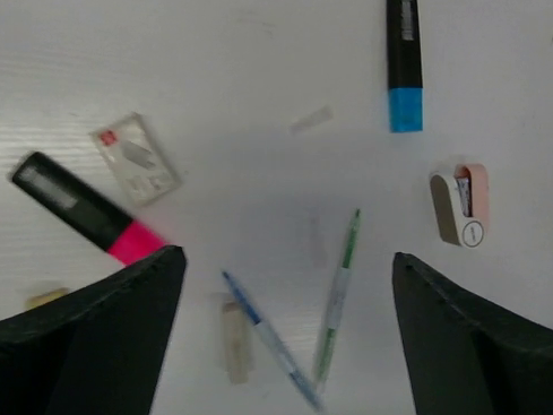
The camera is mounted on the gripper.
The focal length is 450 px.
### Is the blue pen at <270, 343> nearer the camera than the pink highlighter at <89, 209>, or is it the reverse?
the pink highlighter

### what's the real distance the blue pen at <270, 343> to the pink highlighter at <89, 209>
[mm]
157 mm

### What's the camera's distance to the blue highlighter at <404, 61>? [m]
0.324 m

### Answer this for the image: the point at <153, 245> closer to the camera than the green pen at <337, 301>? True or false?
true

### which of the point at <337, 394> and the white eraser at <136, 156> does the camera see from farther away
the point at <337, 394>

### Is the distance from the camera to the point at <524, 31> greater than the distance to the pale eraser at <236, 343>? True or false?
true

